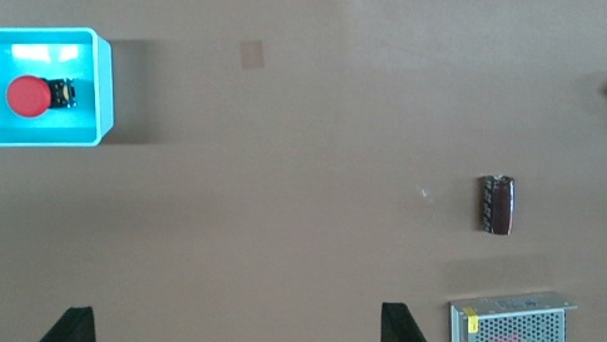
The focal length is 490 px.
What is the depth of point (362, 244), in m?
0.548
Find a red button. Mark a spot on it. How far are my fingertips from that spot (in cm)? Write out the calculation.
Where the fingertips would meet: pixel (241, 316), depth: about 16.4 cm
Red button: pixel (26, 93), depth: about 43.3 cm
Ahead = object depth - fingertip depth = 43.3 - 16.4 = 26.9 cm
Right of the fingertips: about -20.9 cm
Down from the fingertips: about -9.8 cm
Total distance = sqrt(ahead^2 + right^2 + down^2) = sqrt(26.9^2 + (-20.9)^2 + (-9.8)^2) = 35.4 cm
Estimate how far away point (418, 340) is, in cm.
12.4
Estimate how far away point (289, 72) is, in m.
0.521
